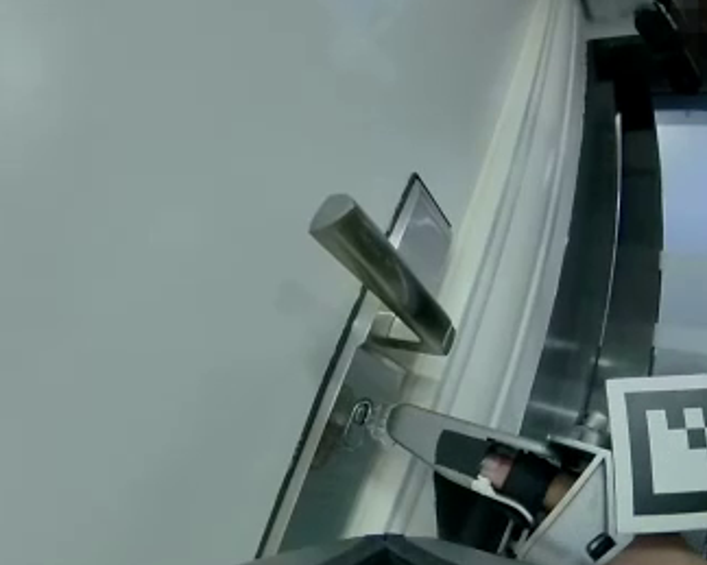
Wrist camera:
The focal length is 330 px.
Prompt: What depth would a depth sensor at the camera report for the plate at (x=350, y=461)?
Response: approximately 218mm

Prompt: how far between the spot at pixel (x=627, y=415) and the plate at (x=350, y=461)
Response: approximately 185mm

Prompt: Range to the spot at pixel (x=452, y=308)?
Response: approximately 294mm

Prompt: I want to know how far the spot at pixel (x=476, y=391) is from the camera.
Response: approximately 288mm

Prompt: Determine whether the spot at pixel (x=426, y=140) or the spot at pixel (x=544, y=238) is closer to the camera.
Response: the spot at pixel (x=426, y=140)

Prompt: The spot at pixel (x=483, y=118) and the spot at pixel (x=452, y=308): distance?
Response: approximately 244mm

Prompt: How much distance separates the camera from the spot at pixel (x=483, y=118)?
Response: approximately 378mm

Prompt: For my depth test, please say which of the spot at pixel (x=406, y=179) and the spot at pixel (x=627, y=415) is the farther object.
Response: the spot at pixel (x=406, y=179)

